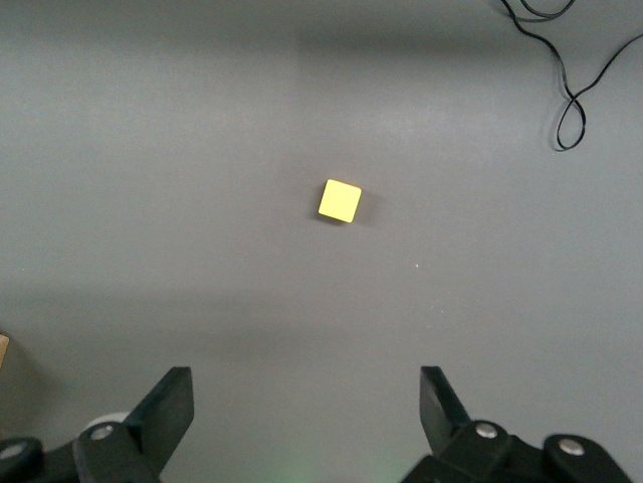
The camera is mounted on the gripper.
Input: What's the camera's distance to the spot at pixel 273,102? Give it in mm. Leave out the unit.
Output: 581
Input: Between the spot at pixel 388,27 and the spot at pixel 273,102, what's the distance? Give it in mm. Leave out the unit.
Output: 197
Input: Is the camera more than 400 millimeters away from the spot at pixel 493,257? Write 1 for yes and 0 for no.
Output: 1
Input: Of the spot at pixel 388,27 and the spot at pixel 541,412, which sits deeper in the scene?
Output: spot at pixel 541,412
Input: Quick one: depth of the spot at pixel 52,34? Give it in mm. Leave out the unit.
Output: 580
